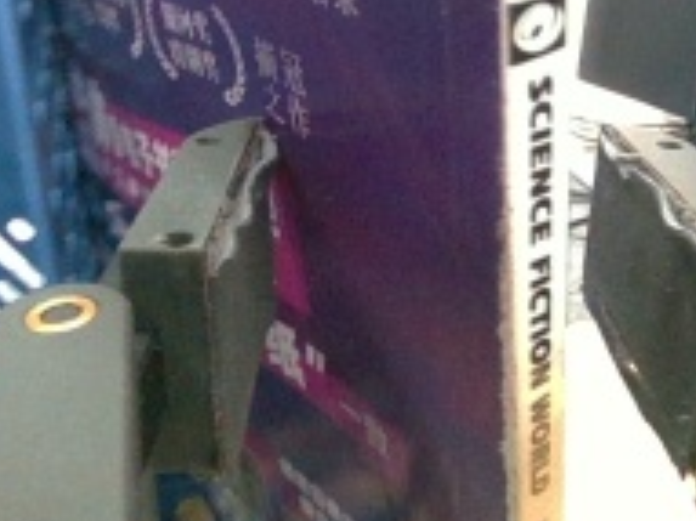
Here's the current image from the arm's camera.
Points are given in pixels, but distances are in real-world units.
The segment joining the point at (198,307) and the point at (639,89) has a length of 1937 millimeters.
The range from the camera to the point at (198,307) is 79 millimeters.
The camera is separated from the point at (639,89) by 1832 millimeters.
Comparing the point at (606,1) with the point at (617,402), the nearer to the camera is the point at (617,402).
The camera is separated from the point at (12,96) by 138 millimeters.
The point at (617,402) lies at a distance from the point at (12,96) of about 314 millimeters.
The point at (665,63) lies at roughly 1714 millimeters from the camera.
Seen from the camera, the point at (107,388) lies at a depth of 66 millimeters.
